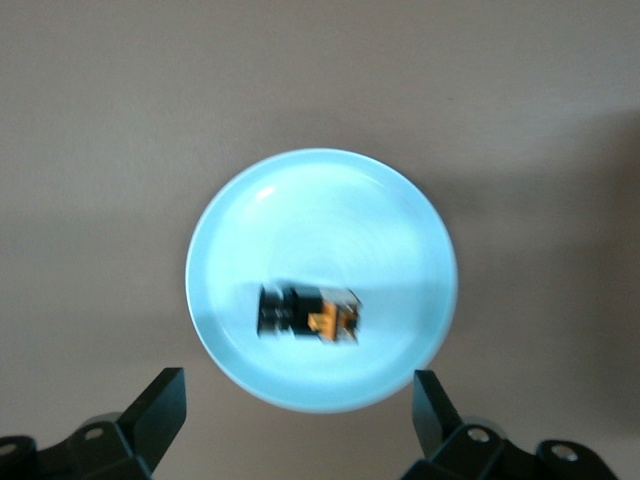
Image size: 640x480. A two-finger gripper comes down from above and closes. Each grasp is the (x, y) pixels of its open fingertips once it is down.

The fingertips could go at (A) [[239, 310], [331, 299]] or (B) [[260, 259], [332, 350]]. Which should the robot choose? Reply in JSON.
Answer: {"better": "B", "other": "finger_hits_object"}

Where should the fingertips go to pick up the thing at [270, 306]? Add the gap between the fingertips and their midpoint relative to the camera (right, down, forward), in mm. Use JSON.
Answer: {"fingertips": [[307, 341], [313, 272]], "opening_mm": 51, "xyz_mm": [-9, 44, 274]}

